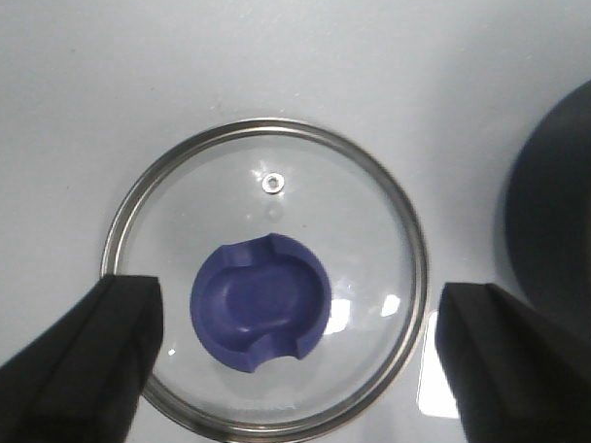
<question>Who's closer to the camera, point column 235, row 296 or point column 435, row 278?
(1) point column 235, row 296
(2) point column 435, row 278</question>
<answer>1</answer>
<question>how far away is point column 92, row 241 from the camera in this shot
(1) 38.1 cm
(2) 26.2 cm
(3) 18.1 cm
(4) 12.5 cm</question>
<answer>2</answer>
<question>what is distance between point column 166, row 251 and point column 92, row 241
(1) 2.6 cm
(2) 4.0 cm</question>
<answer>2</answer>
<question>how far away is point column 363, row 120 from the camera in this shot
(1) 25.9 cm
(2) 55.5 cm</question>
<answer>1</answer>
